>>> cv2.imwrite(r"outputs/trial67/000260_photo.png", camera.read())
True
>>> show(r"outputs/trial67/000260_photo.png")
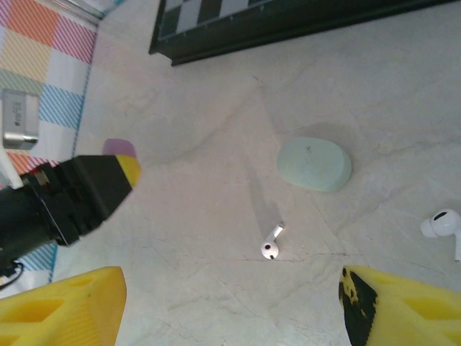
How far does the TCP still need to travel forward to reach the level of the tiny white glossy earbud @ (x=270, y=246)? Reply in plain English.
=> 127 millimeters from the fingertips.
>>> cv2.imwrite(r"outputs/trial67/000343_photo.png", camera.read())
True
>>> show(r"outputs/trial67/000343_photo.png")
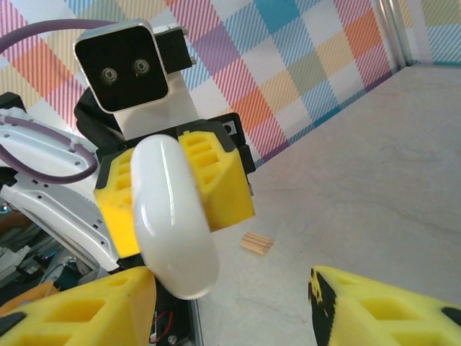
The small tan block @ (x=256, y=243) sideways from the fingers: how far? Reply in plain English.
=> Roughly 51 millimeters right for the small tan block @ (x=256, y=243).
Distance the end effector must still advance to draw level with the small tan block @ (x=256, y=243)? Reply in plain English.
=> 340 millimeters forward.
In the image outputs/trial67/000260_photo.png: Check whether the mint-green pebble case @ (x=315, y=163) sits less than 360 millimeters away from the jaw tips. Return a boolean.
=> true
